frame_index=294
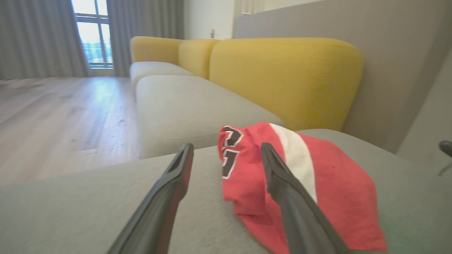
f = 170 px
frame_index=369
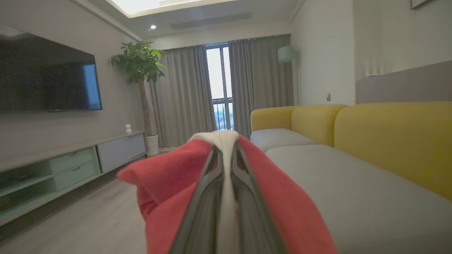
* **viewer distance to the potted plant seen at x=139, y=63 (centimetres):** 270.5
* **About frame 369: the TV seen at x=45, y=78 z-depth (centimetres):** 153.9
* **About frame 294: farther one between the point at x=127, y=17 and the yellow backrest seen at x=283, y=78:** point at x=127, y=17
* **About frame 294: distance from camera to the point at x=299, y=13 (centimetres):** 102.7
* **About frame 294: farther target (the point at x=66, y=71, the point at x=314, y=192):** point at x=66, y=71
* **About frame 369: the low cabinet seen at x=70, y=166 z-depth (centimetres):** 149.8
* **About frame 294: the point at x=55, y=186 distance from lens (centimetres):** 26.8
